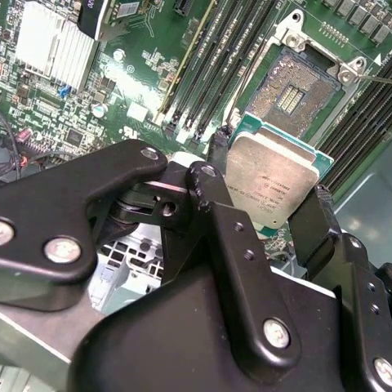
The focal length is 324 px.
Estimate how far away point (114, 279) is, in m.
0.284
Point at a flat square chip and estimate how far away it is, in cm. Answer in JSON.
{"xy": [270, 184], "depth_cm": 14.6}
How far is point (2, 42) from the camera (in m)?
0.220
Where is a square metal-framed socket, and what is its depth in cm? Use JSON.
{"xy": [297, 85], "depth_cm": 23.5}
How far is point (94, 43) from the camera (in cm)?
21.4
